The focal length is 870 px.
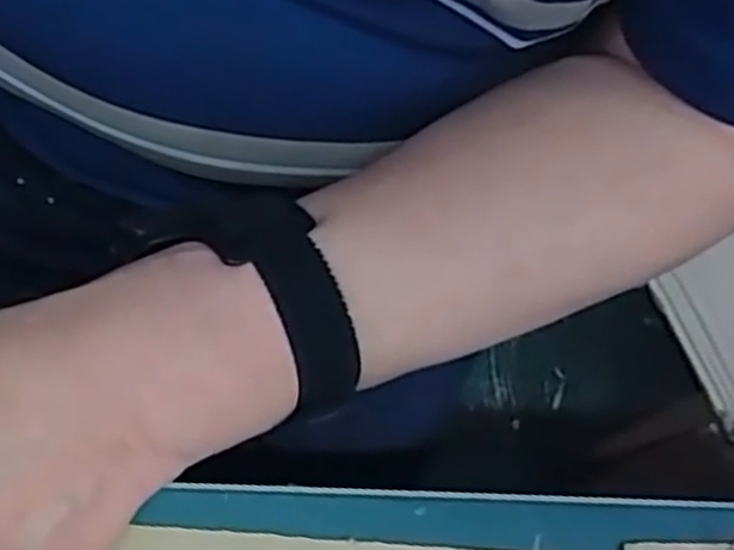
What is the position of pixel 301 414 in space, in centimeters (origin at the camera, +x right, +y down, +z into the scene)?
(-2.3, 4.7, 29.4)

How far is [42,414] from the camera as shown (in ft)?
0.81

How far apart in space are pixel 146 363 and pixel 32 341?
0.04 metres

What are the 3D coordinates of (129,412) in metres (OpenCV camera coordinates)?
(-0.074, 0.042, 0.260)

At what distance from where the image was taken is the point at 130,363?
263 mm

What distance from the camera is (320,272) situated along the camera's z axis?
0.28 meters

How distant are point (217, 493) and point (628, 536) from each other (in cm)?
14.4

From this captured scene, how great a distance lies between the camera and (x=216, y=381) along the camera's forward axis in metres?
0.27

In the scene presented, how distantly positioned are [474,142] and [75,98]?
0.518 feet

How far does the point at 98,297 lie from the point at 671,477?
696mm

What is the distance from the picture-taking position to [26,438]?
0.24m

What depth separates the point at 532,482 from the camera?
3.417ft

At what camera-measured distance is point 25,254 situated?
1.401ft

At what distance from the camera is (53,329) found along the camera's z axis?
258mm

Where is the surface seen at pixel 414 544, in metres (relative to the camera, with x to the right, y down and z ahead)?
(0.014, 0.092, 0.303)

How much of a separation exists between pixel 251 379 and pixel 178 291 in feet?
0.12

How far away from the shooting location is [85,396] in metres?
0.25
